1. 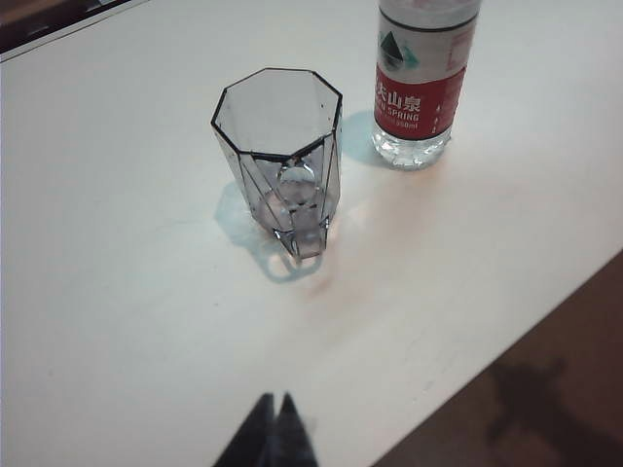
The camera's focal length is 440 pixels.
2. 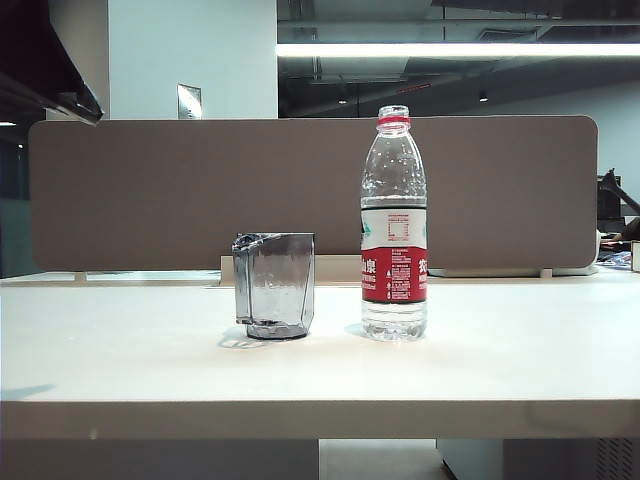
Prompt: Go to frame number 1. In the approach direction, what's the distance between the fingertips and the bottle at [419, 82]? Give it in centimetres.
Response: 24.1 cm

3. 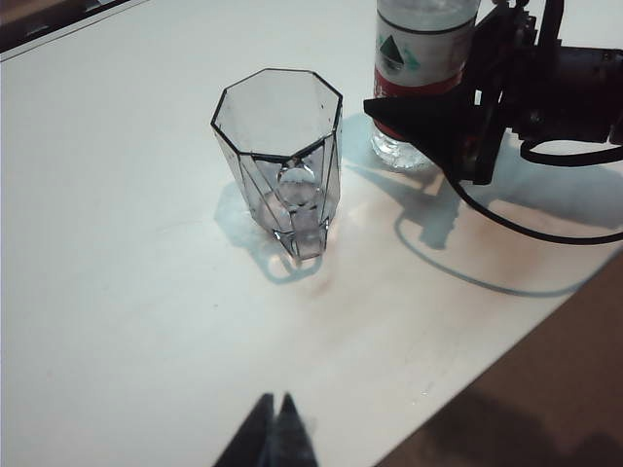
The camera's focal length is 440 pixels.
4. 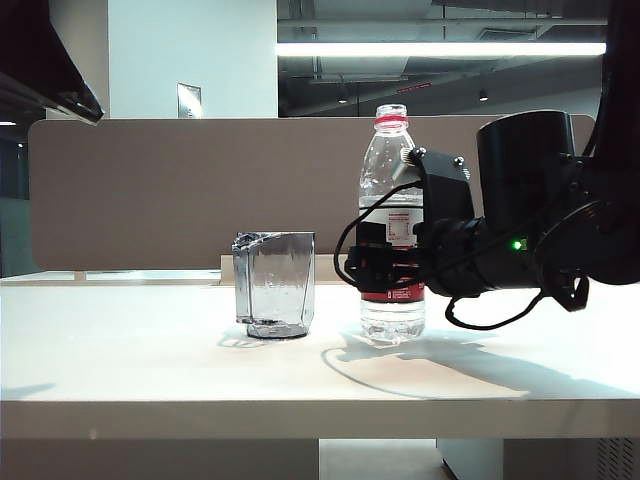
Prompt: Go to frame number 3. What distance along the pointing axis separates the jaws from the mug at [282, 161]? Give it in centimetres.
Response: 17.0 cm

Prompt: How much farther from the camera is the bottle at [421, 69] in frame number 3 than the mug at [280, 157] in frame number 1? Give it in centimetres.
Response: 3.8 cm

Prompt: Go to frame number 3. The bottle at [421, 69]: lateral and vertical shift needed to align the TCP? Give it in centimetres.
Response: right by 7.2 cm; up by 3.4 cm

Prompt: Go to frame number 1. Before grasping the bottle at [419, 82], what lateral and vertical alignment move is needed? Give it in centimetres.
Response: right by 7.2 cm; up by 2.6 cm

